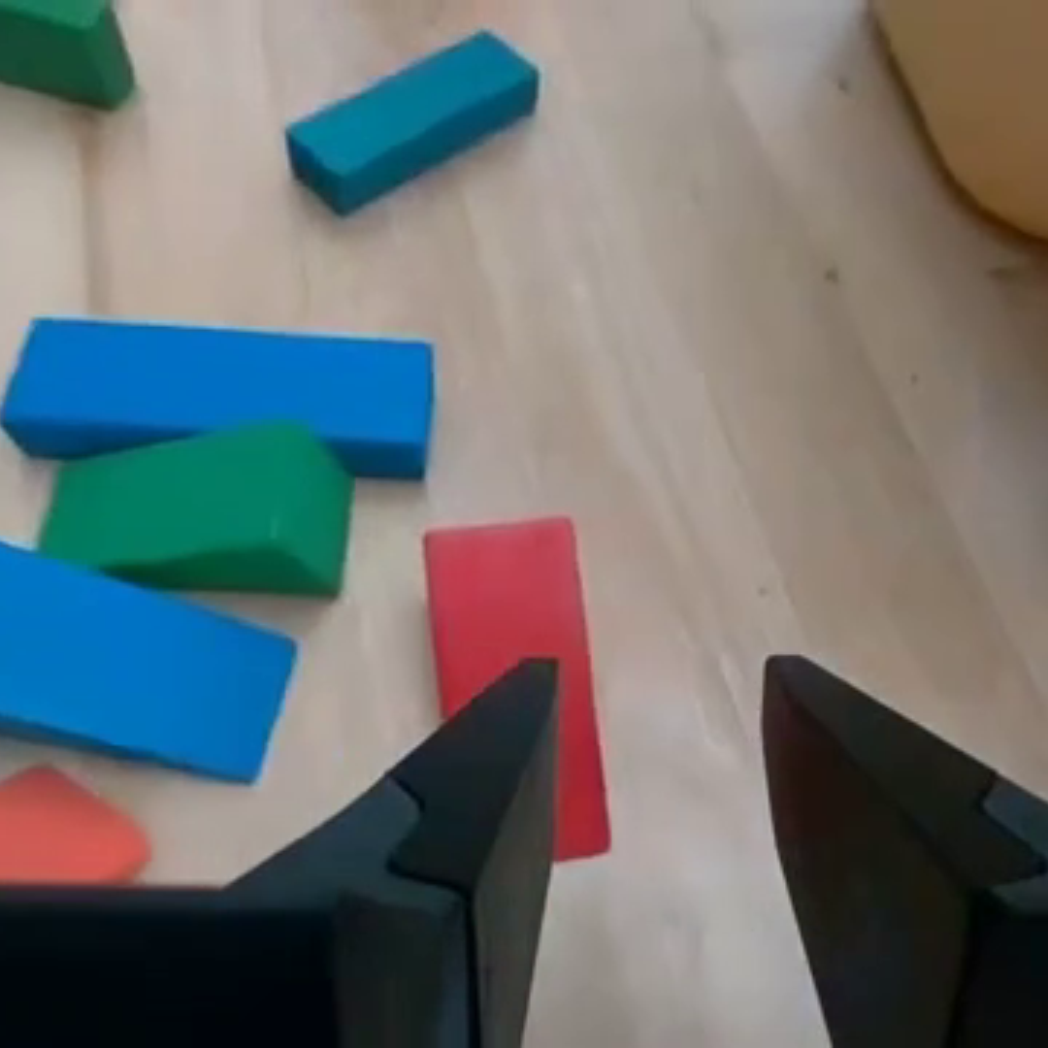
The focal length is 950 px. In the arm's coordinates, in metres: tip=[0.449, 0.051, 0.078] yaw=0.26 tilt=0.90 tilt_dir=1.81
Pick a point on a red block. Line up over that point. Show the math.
Red block: pixel (502, 566)
Spot straight below the gripper: (616, 840)
Gap right in the picture ≈ -0.022 m
Gap up in the picture ≈ 0.045 m
Picture right, in the arm's axes = (cos(yaw), sin(yaw)) = (cos(0.26), sin(0.26)) = (0.966, 0.257)
Picture up, in the arm's axes = (-sin(yaw), cos(yaw)) = (-0.257, 0.966)
Move = gap right * picture right + gap up * picture up = -0.022 * (0.966, 0.257) + 0.045 * (-0.257, 0.966) = (-0.033, 0.038) m
Goal = tip + move = (0.449, 0.051) + (-0.033, 0.038) = (0.416, 0.089) m
Distance to move = sqrt((-0.033)^2 + 0.038^2) = 0.050 m
Lined up before the move (within 0.02 m)? 0.050 >= 0.02, so no
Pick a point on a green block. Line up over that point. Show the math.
Green block: pixel (211, 510)
Spot straight below the gripper: (616, 840)
Gap right in the picture ≈ -0.082 m
Gap up in the picture ≈ 0.059 m
Picture right, in the arm's axes = (cos(yaw), sin(yaw)) = (cos(0.26), sin(0.26)) = (0.966, 0.257)
Picture up, in the arm's axes = (-sin(yaw), cos(yaw)) = (-0.257, 0.966)
Move = gap right * picture right + gap up * picture up = -0.082 * (0.966, 0.257) + 0.059 * (-0.257, 0.966) = (-0.094, 0.036) m
Goal = tip + move = (0.449, 0.051) + (-0.094, 0.036) = (0.355, 0.087) m
Distance to move = sqrt((-0.094)^2 + 0.036^2) = 0.101 m
Lined up before the move (within 0.02 m)? 0.101 >= 0.02, so no
